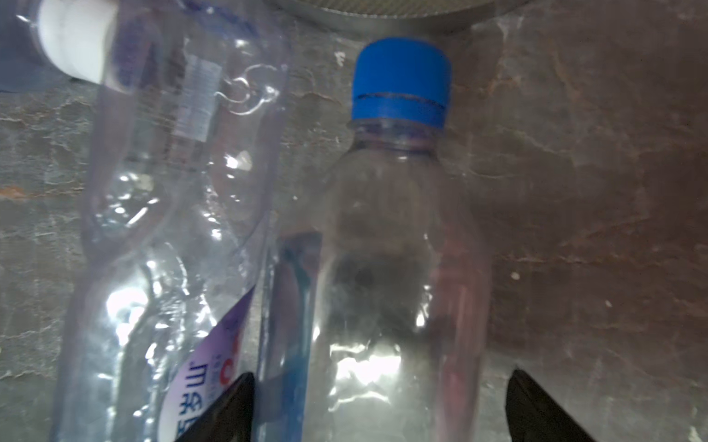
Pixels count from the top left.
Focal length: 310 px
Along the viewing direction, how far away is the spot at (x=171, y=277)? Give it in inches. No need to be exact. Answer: approx. 4 in
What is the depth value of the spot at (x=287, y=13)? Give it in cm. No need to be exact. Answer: approx. 13 cm
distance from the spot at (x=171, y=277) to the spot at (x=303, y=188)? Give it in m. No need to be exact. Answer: approx. 0.06 m
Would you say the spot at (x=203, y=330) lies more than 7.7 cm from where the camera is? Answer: yes
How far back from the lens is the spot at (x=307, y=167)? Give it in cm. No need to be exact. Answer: approx. 14 cm
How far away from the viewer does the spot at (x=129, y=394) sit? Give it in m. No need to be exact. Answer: approx. 0.10 m
